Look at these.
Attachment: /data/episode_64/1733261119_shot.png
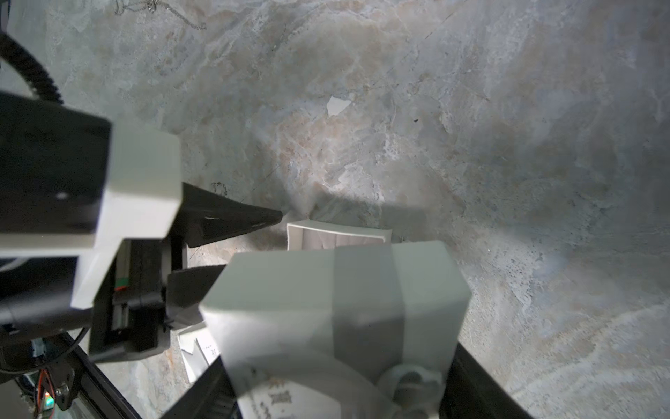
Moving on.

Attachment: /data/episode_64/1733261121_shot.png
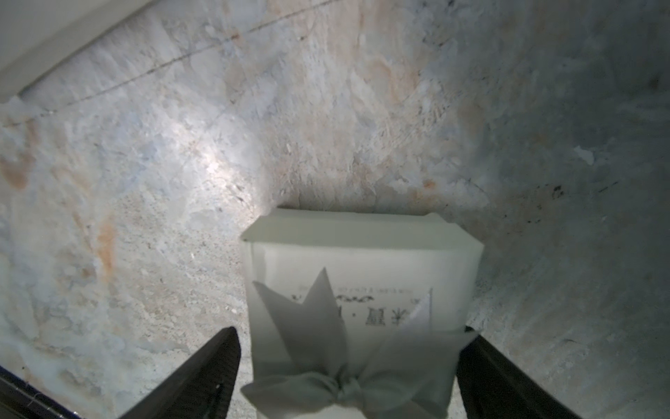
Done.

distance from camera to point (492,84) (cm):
9.0
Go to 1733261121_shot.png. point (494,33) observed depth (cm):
8.5
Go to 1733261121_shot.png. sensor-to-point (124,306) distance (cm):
11.4
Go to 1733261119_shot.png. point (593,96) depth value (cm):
14.1
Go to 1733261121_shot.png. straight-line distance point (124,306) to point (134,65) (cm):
10.2
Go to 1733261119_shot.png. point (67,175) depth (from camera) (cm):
6.8
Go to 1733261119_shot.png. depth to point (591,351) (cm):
14.3
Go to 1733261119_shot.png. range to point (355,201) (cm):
18.8
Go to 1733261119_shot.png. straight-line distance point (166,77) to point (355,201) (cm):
24.3
